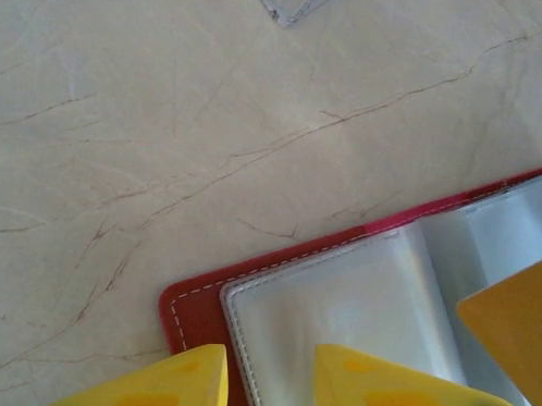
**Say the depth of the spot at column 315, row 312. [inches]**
4.6 in

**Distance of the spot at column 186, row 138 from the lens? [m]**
0.111 m

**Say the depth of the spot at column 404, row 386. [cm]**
7.0 cm

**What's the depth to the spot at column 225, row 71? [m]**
0.118 m

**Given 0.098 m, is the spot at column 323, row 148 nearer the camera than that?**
no

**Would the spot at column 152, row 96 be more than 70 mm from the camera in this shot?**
yes

